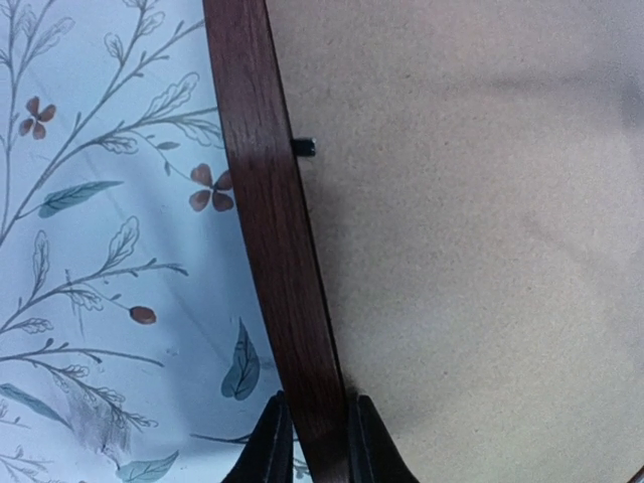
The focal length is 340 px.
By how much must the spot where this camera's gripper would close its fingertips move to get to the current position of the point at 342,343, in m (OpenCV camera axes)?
(0.006, -0.021, 0.001)

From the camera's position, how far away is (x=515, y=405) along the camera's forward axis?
111mm

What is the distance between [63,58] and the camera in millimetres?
74

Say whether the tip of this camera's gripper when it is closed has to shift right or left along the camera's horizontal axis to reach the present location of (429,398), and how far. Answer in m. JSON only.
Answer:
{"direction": "right", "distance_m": 0.036}

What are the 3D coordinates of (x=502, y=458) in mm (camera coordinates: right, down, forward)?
(81, 98, 115)

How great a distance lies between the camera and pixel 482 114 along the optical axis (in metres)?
0.094

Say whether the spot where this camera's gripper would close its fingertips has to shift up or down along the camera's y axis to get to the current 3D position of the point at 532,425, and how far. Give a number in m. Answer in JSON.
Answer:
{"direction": "down", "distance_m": 0.031}

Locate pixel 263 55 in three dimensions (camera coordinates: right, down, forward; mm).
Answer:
(-14, -46, 78)

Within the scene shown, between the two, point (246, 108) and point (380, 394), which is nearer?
point (246, 108)

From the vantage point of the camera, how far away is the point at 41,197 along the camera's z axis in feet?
0.258

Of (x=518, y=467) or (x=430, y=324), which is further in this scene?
(x=518, y=467)

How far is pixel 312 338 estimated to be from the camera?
0.086 metres

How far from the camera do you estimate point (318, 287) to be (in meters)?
0.086

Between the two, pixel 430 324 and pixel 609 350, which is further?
pixel 609 350

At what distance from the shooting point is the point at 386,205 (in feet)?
0.301

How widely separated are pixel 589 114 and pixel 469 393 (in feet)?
0.394

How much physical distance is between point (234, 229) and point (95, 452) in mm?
99

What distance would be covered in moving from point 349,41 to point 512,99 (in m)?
0.057

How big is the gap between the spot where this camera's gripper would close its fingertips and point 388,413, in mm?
24

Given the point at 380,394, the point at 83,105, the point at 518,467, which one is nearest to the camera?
the point at 83,105

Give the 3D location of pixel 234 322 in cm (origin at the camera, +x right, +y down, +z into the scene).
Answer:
(-2.4, 2.5, 9.4)

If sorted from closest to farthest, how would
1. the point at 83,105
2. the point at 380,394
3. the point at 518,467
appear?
the point at 83,105 → the point at 380,394 → the point at 518,467

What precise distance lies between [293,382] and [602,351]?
0.489 feet

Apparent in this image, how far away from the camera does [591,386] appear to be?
122 millimetres

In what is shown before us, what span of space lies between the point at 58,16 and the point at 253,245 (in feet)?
0.324

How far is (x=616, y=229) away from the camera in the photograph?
0.113m

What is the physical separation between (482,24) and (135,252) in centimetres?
12.9
